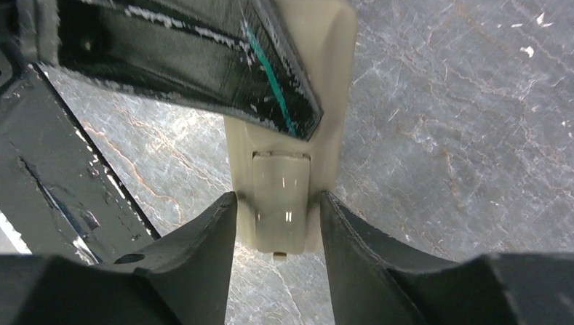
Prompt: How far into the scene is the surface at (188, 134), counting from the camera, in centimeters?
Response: 28.1 centimeters

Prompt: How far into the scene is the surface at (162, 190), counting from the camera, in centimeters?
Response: 28.9 centimeters

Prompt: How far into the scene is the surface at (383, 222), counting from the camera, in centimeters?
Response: 27.5 centimeters

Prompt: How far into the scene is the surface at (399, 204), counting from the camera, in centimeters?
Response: 27.2 centimeters

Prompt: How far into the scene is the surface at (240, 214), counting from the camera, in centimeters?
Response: 15.2 centimeters

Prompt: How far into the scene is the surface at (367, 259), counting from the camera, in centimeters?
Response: 7.2 centimeters

